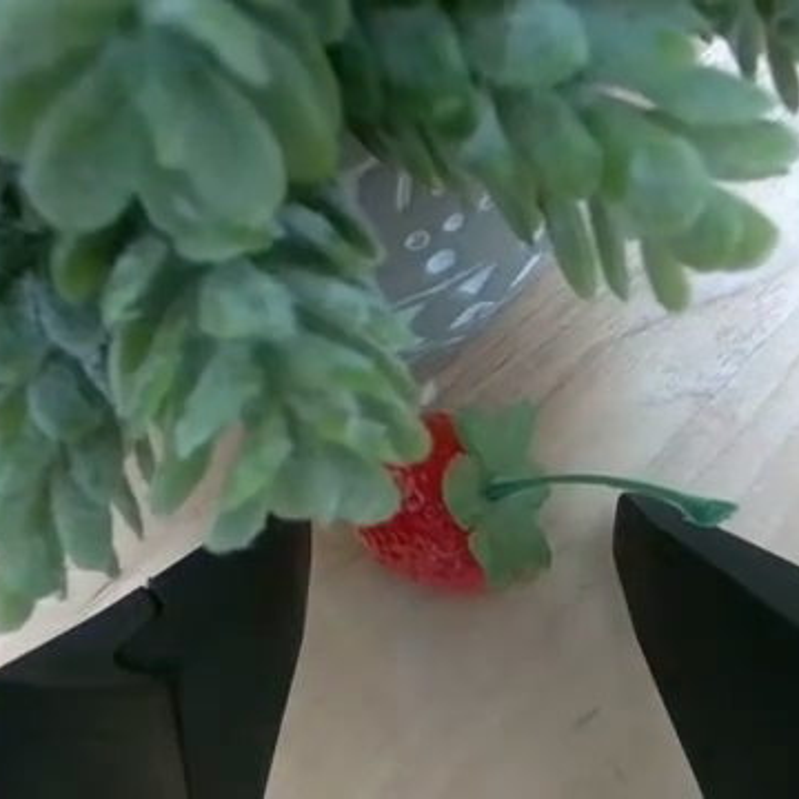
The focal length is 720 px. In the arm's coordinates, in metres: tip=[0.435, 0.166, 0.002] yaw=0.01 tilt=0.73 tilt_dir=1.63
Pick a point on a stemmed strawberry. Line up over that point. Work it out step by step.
Stemmed strawberry: pixel (431, 529)
Going straight down, the gripper lands at: (469, 531)
Error right in the image ≈ -0.006 m
Error up in the image ≈ 0.000 m
Image right, in the arm's axes = (cos(yaw), sin(yaw)) = (cos(0.01), sin(0.01)) = (1.000, 0.010)
Image up, in the arm's axes = (-sin(yaw), cos(yaw)) = (-0.010, 1.000)
Move = error right × image right + error up × image up = -0.006 × (1.000, 0.010) + 0.000 × (-0.010, 1.000) = (-0.006, 0.000) m
New position = tip + move = (0.435, 0.166) + (-0.006, 0.000) = (0.429, 0.166) m
Length of the move = √((-0.006)² + 0.000²) = 0.006 m
Lined up to begin with (within 0.02 m)? 0.006 < 0.02, so yes
